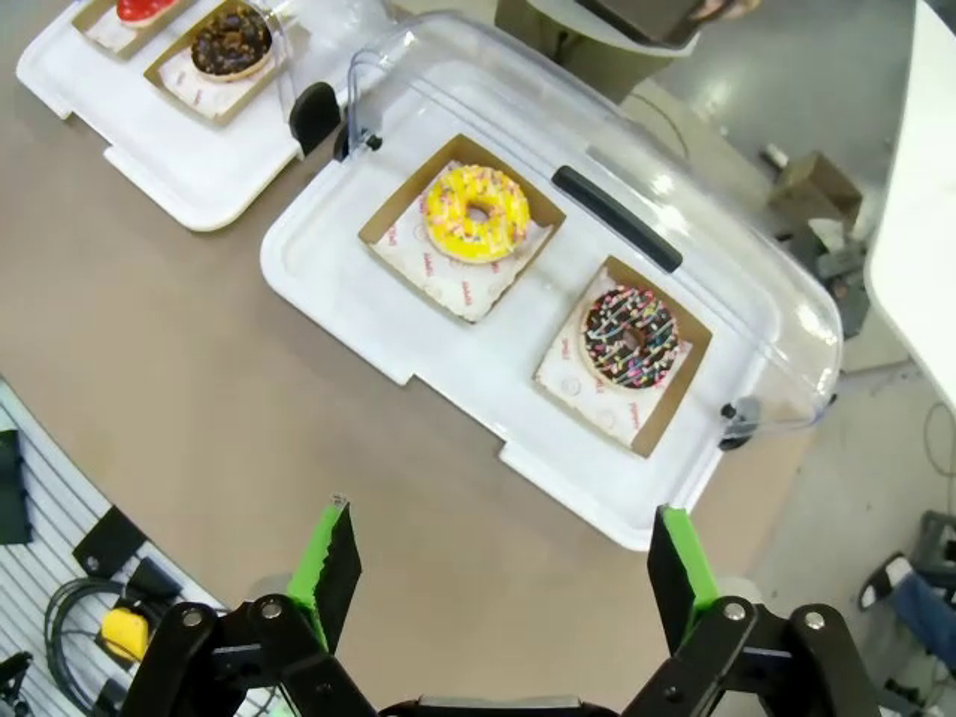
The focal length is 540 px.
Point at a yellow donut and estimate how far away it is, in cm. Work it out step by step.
Position in the image: (483, 190)
Edges: (426, 214), (529, 214)
Span in the image = 529 - 426 = 103 px
True span ≈ 9.2 cm
Depth = focal length × true span / span in the image = 540 × 9.2 / 103 = 48.2 cm
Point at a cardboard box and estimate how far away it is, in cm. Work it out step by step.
Position in the image: (599, 399)
Edges: (586, 420), (667, 295)
Span in the image = √((667 - 586)² + (420 - 295)²) = 149 px
True span ≈ 14.2 cm
Depth = focal length × true span / span in the image = 540 × 14.2 / 149 = 51.5 cm
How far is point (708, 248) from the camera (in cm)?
32.8
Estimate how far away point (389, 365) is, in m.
0.446
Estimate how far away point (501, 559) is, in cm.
46.5
